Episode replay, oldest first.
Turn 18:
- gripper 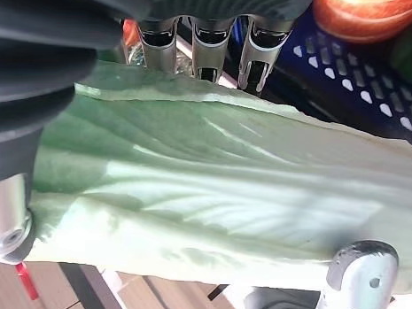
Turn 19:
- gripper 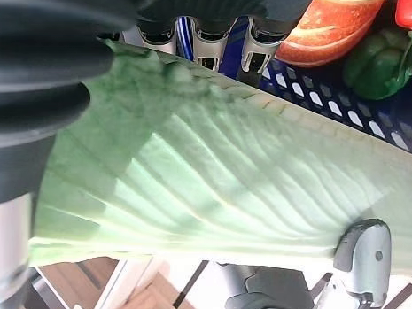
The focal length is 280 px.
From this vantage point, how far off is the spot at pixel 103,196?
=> 8.8 cm.
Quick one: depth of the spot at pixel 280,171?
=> 10.9 cm.
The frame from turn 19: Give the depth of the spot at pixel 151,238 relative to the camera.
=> 9.5 cm.
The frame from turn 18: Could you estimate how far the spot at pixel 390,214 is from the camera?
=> 12.6 cm.
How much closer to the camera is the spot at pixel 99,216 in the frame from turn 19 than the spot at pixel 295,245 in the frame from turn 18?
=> 2.8 cm.
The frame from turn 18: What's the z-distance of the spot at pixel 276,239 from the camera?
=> 11.3 cm.
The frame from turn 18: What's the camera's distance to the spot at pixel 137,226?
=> 9.7 cm.
